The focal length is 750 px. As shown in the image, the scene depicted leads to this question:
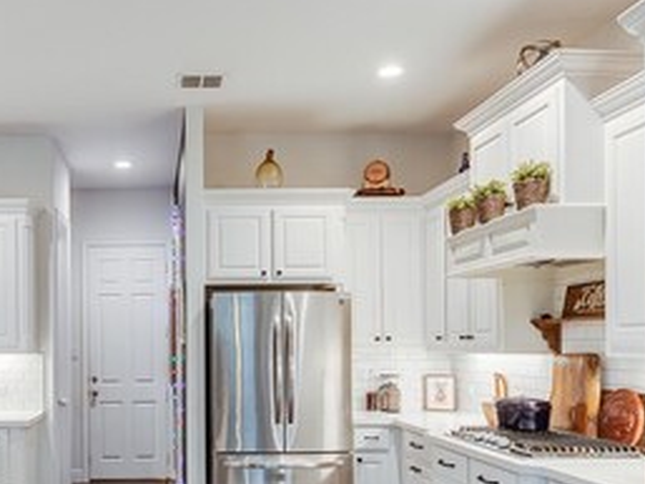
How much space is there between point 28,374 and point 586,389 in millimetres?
3497

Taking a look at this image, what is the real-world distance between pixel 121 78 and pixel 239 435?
2222 millimetres

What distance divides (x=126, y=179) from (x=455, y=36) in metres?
3.70

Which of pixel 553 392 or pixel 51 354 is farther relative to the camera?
pixel 51 354

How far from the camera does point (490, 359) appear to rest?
5.09m

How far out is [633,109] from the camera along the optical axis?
3428mm

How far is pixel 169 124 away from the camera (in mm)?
5161

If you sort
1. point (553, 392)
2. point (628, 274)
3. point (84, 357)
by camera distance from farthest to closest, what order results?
point (84, 357) > point (553, 392) > point (628, 274)

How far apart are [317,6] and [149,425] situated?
462 cm

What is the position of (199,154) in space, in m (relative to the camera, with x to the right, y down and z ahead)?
(-0.81, -0.56, 4.84)

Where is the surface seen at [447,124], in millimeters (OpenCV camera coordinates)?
(808, -798, 5707)

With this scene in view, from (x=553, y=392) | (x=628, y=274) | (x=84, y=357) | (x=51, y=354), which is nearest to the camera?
(x=628, y=274)

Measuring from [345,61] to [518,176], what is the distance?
110cm

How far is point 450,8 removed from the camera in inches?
144

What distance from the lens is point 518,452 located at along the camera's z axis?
11.3 feet

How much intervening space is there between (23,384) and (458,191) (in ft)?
10.4

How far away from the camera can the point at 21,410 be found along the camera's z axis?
193 inches

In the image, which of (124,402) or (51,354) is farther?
(124,402)

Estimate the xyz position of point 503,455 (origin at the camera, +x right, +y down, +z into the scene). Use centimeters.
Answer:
(76, 95, 349)

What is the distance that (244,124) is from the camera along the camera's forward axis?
5307 mm

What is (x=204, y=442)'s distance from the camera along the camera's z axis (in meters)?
4.66

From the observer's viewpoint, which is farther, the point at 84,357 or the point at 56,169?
the point at 84,357

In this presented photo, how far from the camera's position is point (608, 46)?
4094mm
